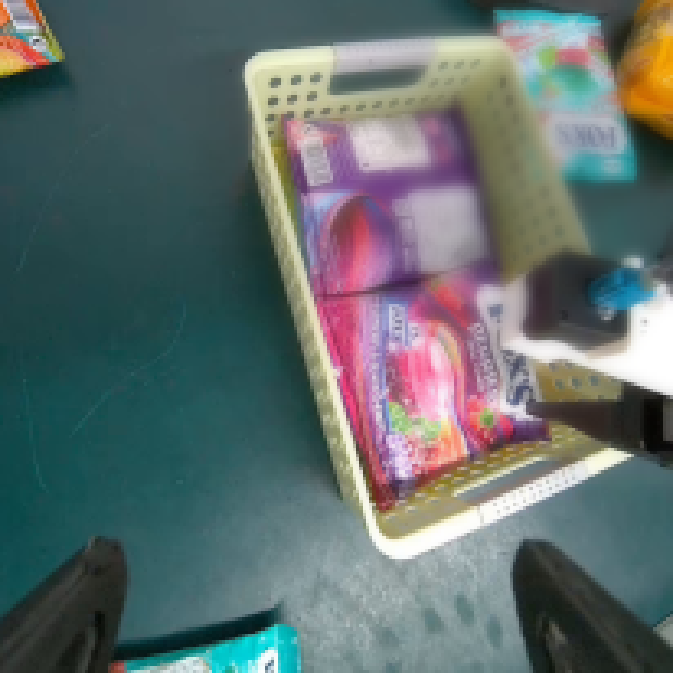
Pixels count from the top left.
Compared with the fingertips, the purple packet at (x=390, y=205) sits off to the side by 5.0 centimetres right.
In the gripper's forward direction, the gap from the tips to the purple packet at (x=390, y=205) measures 24.4 centimetres.
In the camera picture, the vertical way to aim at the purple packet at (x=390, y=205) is up.
